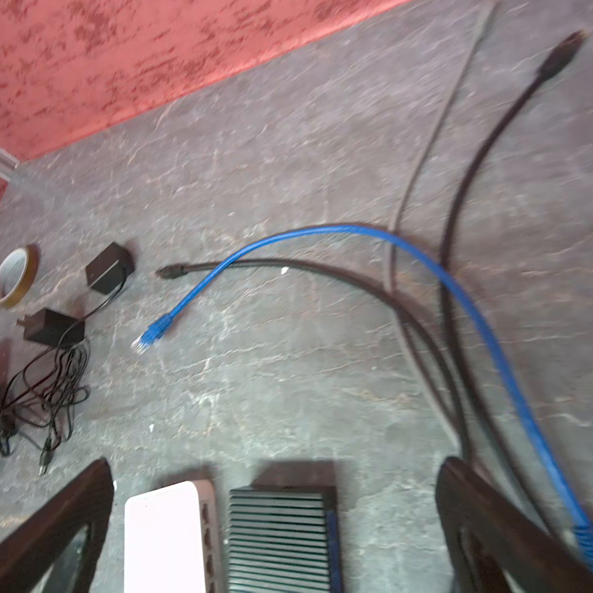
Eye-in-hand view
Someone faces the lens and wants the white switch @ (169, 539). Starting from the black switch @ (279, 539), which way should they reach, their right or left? Right
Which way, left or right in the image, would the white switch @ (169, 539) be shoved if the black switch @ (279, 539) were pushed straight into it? Left
